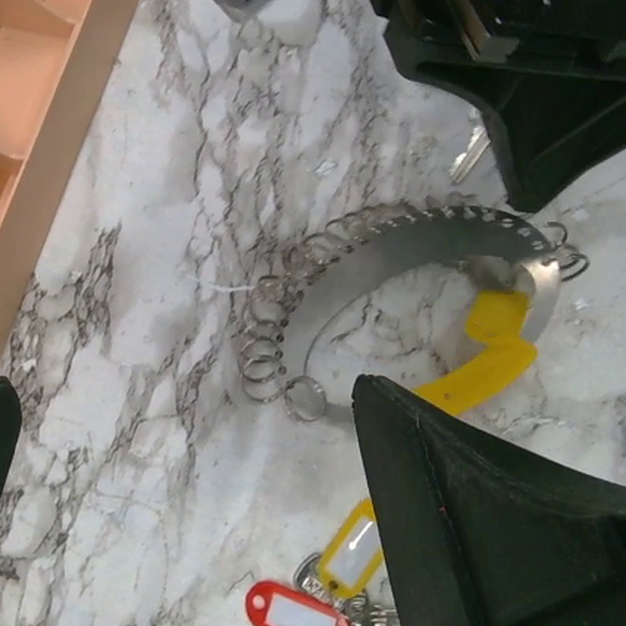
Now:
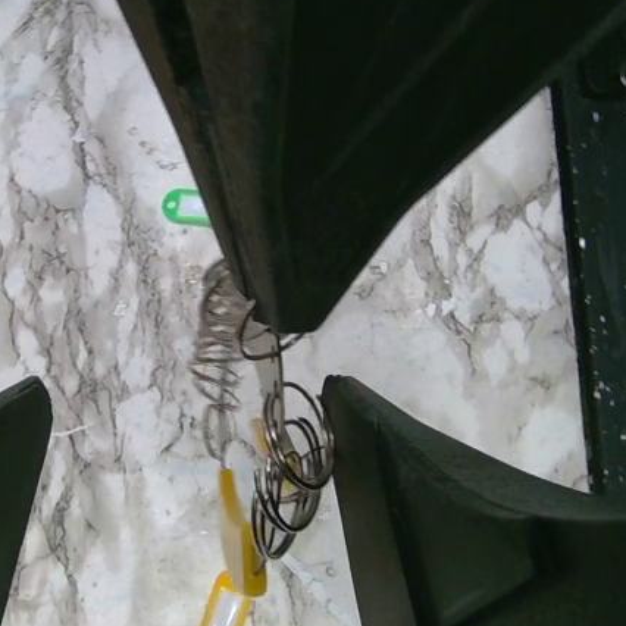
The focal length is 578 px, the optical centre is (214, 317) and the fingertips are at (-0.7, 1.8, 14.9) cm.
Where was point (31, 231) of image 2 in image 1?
[246, 61]
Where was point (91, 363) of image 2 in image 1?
[277, 220]
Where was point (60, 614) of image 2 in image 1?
[169, 484]
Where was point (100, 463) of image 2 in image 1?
[257, 334]
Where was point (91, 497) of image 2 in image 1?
[237, 368]
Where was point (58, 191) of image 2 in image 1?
[287, 23]
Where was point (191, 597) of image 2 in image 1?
[322, 513]
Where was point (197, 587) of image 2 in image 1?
[333, 504]
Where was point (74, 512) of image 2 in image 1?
[213, 377]
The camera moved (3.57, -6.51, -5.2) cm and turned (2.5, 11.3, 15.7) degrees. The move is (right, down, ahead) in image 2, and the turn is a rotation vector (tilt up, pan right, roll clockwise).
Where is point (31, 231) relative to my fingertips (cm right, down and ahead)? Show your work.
In image 1: (246, 61)
Lens distortion: small
Without the rotation = (246, 61) rotated by (-2.5, -11.3, -15.7) degrees = (66, 102)
Parallax in y = 102 − 231 = -129 px
Pixels from centre = 102 − 317 = -215 px
Depth = (focal length × move down − pixels from centre × move ahead) / parallax = (578 × (-6.51) − (-215) × (-5.2)) / (-129) = (-3762.78 − 1118) / (-129) = -4880.78 / (-129) = 37.8 cm
Right of the camera = (x − centre x) × depth / focal length = (31 − 214) × 37.8 / 578 = -12.0 cm
Down from the camera = (y − centre y) × depth / focal length = (231 − 317) × 37.8 / 578 = -5.6 cm
From the fingertips = (right, down, depth) − fingertips = (-12.0, -5.6, 37.8) − (-0.7, 1.8, 14.9) = (-11.3, -7.4, 22.9) cm
Between the fingers? no
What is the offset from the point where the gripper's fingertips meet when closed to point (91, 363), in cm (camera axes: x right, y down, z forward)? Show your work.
In image 1: (277, 220)
Lens distortion: small
Without the rotation = (277, 220) rotated by (-2.5, -11.3, -15.7) degrees = (139, 248)
Parallax in y = 248 − 363 = -115 px
Pixels from centre = 248 − 317 = -69 px
Depth = (focal length × move down − pixels from centre × move ahead) / parallax = (578 × (-6.51) − (-69) × (-5.2)) / (-115) = (-3762.78 − 358.8) / (-115) = -4121.58 / (-115) = 35.8 cm
Right of the camera = (x − centre x) × depth / focal length = (91 − 214) × 35.8 / 578 = -7.6 cm
Down from the camera = (y − centre y) × depth / focal length = (363 − 317) × 35.8 / 578 = 2.8 cm
From the fingertips = (right, down, depth) − fingertips = (-7.6, 2.8, 35.8) − (-0.7, 1.8, 14.9) = (-6.9, 1.0, 20.9) cm
Between the fingers? no
